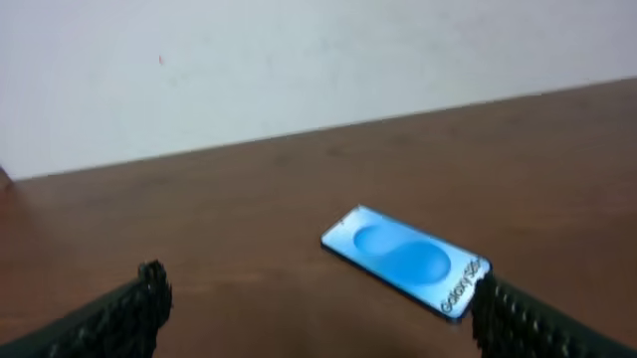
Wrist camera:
The phone seen at column 404, row 260 is to the right of the end effector, true?
(A) No (B) Yes
Answer: B
how much further forward from the jaw tips to the phone seen at column 404, row 260
(A) 29 centimeters (B) 79 centimeters (C) 47 centimeters (D) 17 centimeters
Answer: D
